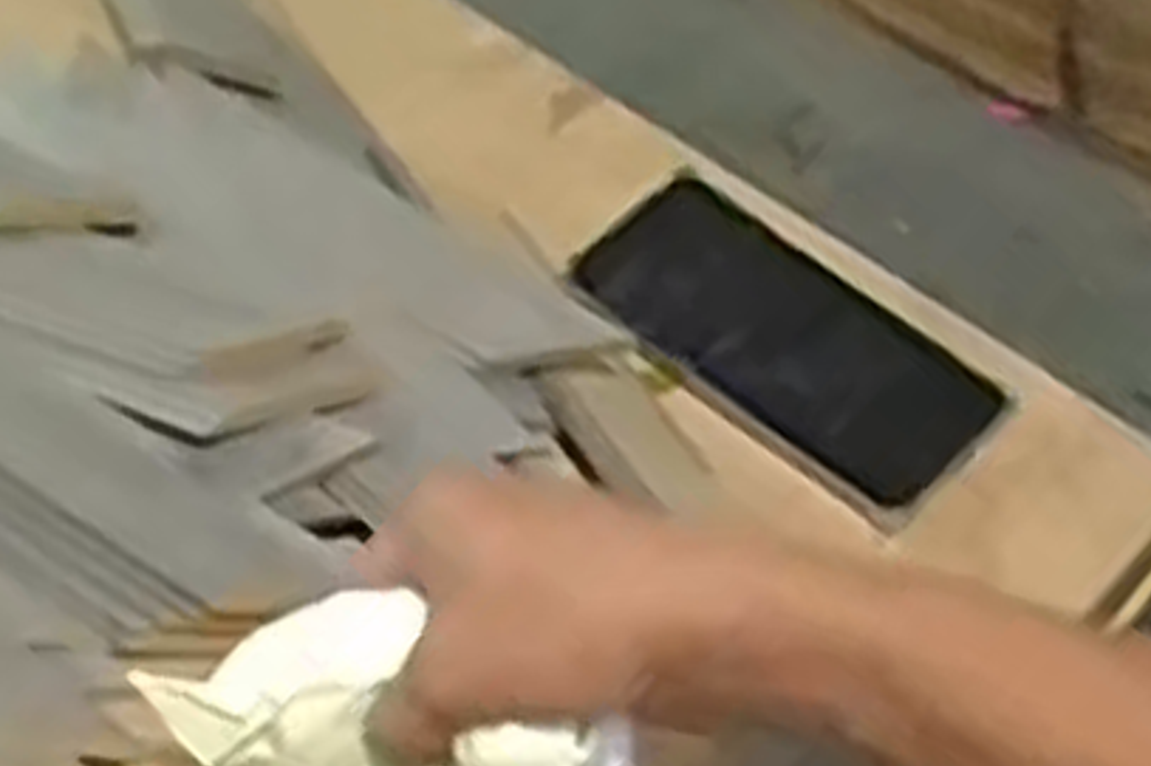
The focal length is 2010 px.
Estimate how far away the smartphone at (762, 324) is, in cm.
74.8
